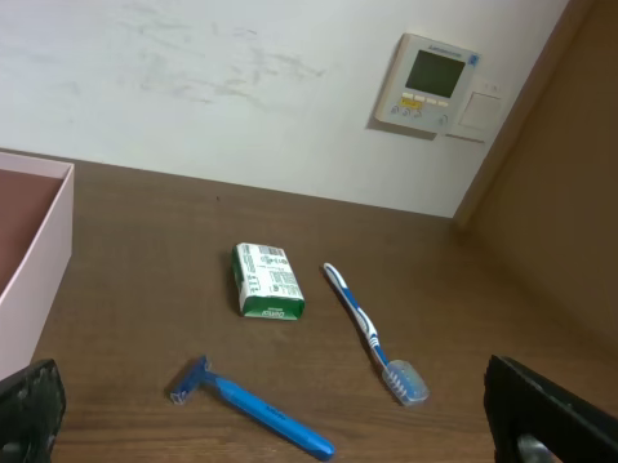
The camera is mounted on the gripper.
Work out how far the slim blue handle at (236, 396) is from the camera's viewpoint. Around 287 mm.
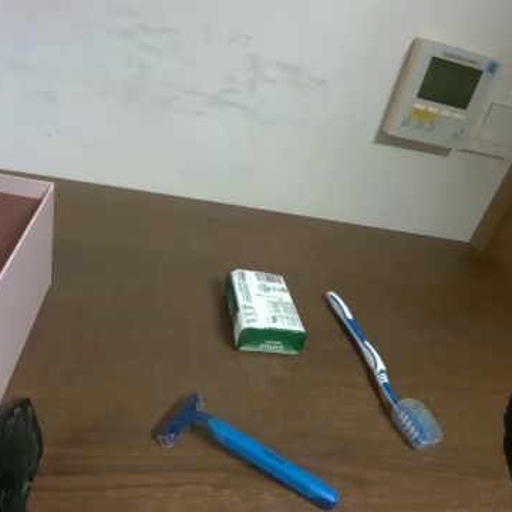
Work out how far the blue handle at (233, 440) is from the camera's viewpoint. Around 287 mm.
